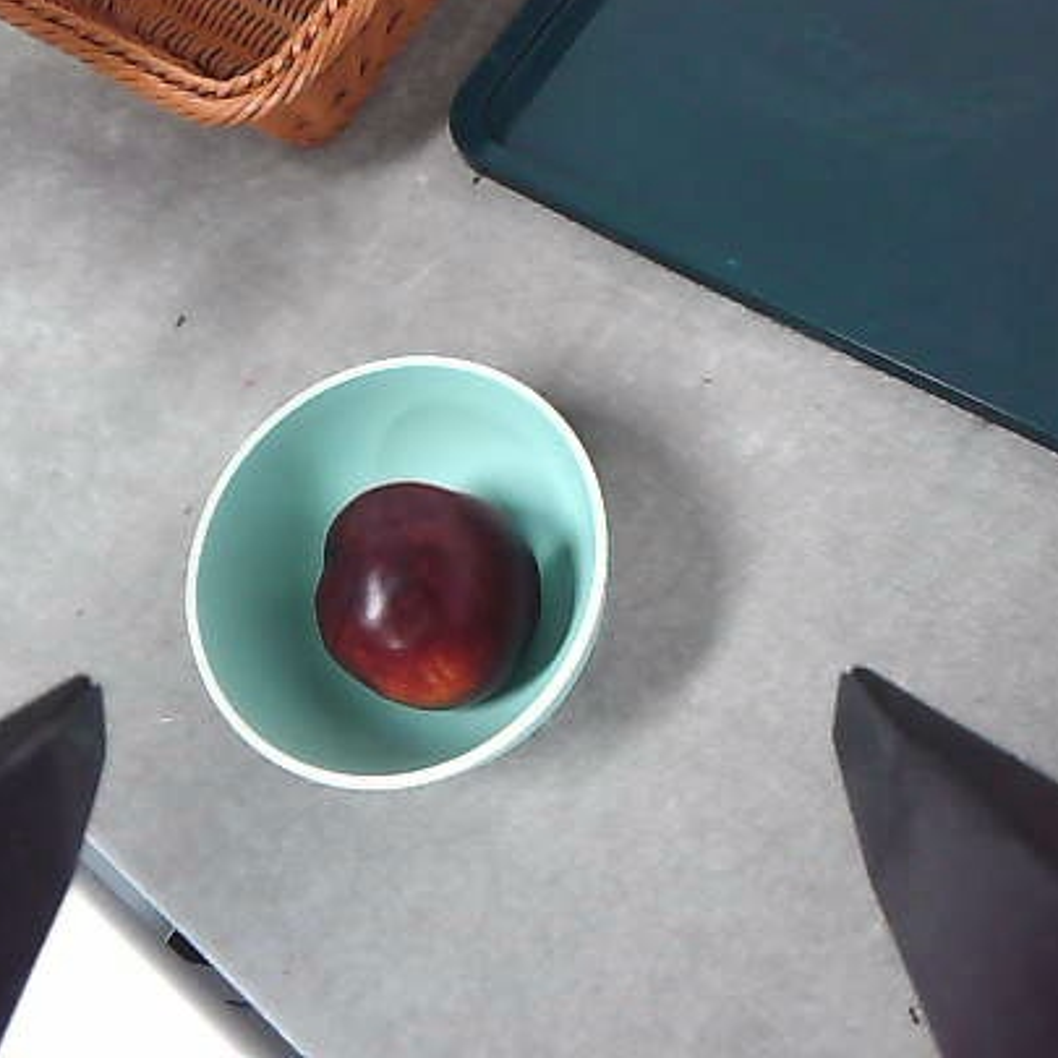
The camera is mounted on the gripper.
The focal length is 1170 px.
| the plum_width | 6 centimeters. |
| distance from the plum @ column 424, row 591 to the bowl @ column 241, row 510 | 8 centimeters. |
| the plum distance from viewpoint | 31 centimeters. |
